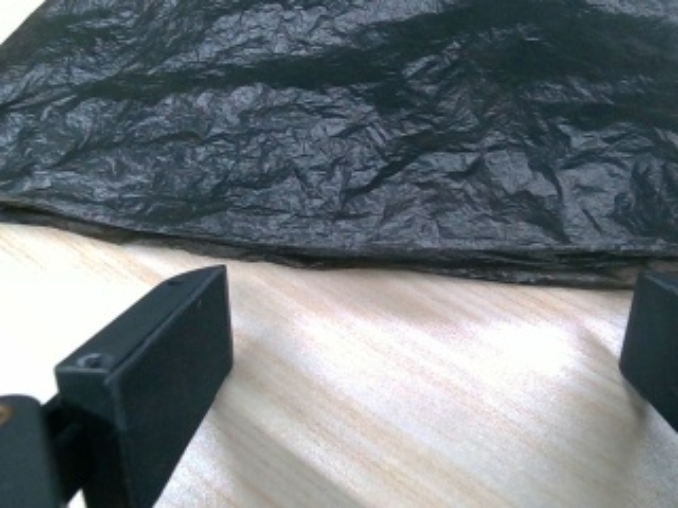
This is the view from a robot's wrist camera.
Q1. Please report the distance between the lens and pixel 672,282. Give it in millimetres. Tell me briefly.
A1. The camera sees pixel 672,282 at a depth of 79 mm.

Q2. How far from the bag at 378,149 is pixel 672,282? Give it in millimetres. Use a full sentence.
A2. The bag at 378,149 lies at a distance from pixel 672,282 of about 82 mm.

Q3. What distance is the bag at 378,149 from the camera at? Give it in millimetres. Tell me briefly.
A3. The depth at the bag at 378,149 is 133 mm.

